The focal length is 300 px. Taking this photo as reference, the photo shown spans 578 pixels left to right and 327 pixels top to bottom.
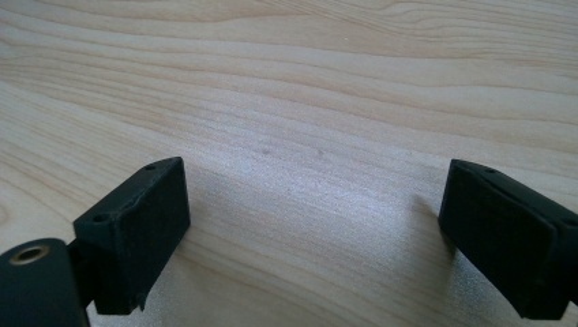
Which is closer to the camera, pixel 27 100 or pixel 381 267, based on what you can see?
pixel 381 267

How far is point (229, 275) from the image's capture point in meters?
0.092

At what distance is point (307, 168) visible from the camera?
0.356 feet

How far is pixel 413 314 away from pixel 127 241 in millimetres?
81

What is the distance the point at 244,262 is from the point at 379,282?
0.043 meters

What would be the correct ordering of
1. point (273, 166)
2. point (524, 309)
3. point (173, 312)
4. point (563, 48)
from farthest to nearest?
point (563, 48) → point (273, 166) → point (173, 312) → point (524, 309)

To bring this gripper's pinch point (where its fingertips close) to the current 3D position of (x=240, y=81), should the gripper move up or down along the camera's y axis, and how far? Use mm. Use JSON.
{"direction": "up", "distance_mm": 42}

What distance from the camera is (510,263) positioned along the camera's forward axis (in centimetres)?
6.5

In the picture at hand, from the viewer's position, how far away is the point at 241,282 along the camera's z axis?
0.091 metres

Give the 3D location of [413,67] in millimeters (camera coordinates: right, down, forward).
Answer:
(55, -42, 130)

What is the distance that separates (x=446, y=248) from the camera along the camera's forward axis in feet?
0.315

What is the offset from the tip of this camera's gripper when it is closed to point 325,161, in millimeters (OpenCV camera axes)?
(5, -7, -3)

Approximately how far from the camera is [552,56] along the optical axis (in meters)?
0.133

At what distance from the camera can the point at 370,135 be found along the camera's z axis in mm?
115

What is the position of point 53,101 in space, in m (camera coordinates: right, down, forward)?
(-0.097, -0.026, 0.122)

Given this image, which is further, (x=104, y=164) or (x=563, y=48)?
(x=563, y=48)

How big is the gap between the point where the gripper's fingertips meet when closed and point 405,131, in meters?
0.042

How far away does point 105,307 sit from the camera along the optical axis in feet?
0.207

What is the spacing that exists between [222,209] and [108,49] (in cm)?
9.7

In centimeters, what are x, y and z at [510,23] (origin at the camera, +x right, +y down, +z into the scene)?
(10.7, -6.7, 14.2)

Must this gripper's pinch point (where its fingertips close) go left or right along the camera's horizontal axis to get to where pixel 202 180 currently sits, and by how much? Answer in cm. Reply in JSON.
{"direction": "left", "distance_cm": 4.0}

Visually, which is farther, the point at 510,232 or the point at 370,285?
the point at 370,285

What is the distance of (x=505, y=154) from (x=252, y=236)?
0.098m

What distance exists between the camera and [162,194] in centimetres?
7.5

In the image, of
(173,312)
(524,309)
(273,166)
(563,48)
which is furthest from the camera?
(563,48)

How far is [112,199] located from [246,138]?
0.057 metres

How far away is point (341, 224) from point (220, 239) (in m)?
0.041
